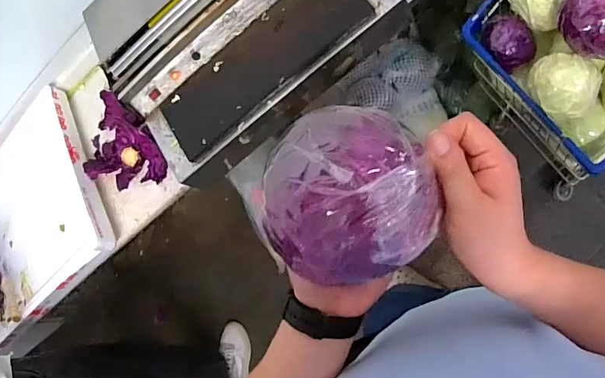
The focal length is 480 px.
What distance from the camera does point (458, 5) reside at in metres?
1.25

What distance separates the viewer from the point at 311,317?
39.3cm

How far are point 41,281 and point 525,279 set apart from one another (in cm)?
105.1

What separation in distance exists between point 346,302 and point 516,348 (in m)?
0.14

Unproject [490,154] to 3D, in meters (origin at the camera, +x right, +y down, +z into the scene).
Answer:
(0.127, -0.021, 0.303)

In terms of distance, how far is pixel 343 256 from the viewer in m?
0.28

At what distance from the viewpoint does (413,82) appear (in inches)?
46.90

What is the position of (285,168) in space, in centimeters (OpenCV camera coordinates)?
(-1.0, -1.2, 29.1)

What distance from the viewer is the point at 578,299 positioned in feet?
0.97

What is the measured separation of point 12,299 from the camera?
1.04 metres

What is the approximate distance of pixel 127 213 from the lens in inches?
37.97

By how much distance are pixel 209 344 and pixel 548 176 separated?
1314 mm

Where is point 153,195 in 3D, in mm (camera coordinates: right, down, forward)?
(-305, 19, 940)

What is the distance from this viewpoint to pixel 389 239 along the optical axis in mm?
281

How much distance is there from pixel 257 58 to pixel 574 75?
19.84 inches

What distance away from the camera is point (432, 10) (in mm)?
1390
